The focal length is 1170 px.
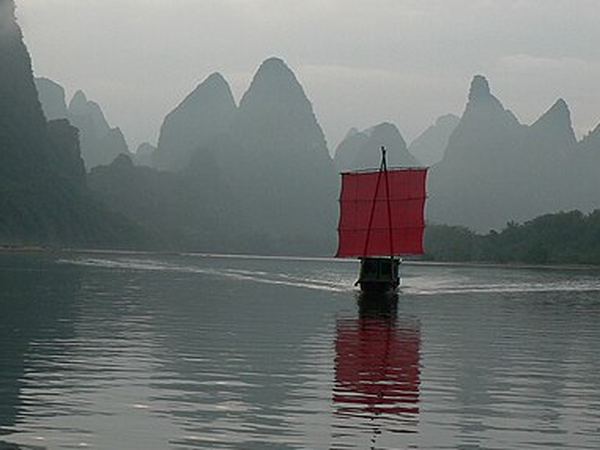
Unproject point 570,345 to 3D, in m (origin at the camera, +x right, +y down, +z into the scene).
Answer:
(9.19, 4.09, 39.33)

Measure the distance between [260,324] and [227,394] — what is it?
74.7 ft

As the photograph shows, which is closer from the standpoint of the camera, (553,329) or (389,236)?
(553,329)

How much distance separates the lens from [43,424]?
1890 cm

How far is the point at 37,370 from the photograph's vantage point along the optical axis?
27.0 meters

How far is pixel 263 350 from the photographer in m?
34.9

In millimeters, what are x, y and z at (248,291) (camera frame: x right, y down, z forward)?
(-3466, 4501, 78699)

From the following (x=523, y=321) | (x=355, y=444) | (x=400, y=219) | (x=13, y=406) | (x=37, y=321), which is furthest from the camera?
(x=400, y=219)

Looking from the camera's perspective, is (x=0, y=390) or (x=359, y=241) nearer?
(x=0, y=390)

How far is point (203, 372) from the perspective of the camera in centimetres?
2804

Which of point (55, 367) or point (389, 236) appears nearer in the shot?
point (55, 367)

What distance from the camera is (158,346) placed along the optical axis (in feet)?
114

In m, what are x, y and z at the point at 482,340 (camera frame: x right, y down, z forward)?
(6.47, 4.11, 41.20)

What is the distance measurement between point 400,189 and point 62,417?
58.4 m

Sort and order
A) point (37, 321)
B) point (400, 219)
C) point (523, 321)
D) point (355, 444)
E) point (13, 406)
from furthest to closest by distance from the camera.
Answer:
point (400, 219), point (523, 321), point (37, 321), point (13, 406), point (355, 444)

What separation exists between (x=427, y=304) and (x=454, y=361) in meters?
35.4

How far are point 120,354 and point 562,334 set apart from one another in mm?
19831

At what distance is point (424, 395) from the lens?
24.5 m

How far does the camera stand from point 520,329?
47.4 m

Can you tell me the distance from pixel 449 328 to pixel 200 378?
22670 mm

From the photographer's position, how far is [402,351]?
118ft

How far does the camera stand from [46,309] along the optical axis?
50468 millimetres

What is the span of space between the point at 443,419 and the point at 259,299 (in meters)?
47.6
